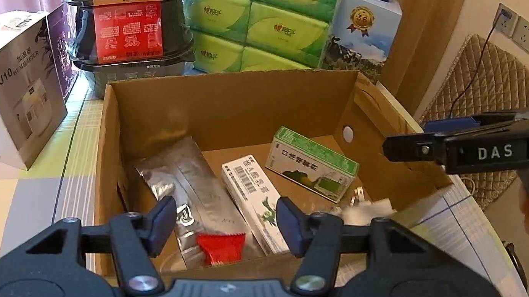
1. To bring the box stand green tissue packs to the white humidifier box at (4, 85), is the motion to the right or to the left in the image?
left
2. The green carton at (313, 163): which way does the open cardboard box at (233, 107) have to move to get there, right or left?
right
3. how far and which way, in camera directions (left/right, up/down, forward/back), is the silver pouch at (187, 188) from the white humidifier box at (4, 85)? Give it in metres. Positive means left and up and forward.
(-0.225, -0.117, +0.038)
